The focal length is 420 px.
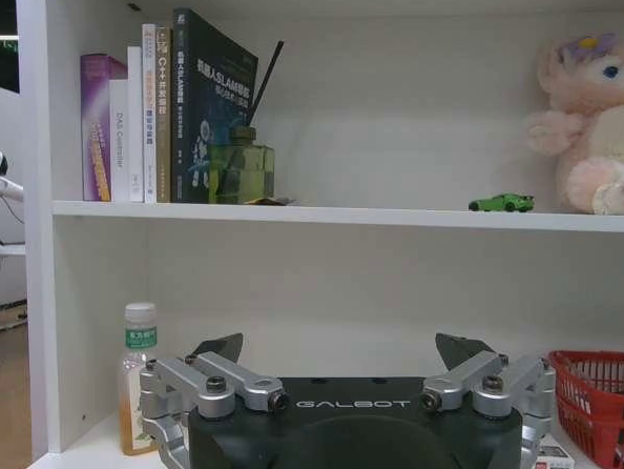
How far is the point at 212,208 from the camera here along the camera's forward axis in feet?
1.665

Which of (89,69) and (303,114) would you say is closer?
(89,69)

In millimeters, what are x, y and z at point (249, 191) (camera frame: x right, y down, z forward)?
(-92, -62, 615)

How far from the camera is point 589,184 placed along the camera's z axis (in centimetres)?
51.8

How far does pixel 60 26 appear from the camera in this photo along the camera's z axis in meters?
0.547

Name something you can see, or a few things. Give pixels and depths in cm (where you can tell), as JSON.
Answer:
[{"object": "red basket", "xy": [606, 404], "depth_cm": 52.8}, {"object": "tiny green toy car", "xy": [502, 203], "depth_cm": 52.6}, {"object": "drink bottle", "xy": [134, 407]}]

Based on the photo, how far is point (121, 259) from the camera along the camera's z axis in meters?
0.692

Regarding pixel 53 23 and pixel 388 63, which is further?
pixel 388 63

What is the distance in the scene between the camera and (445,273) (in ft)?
2.333

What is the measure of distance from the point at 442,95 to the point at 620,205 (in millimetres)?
326

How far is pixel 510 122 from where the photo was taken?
682 millimetres

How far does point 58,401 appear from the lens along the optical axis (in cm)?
55.5

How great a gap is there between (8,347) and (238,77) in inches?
132.54

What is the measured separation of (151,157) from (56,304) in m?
0.233

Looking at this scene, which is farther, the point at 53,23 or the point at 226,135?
the point at 226,135

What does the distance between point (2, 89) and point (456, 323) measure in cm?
450.9

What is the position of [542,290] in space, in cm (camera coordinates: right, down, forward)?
(39.3, 9.6, 69.2)

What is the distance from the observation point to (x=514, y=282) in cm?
69.7
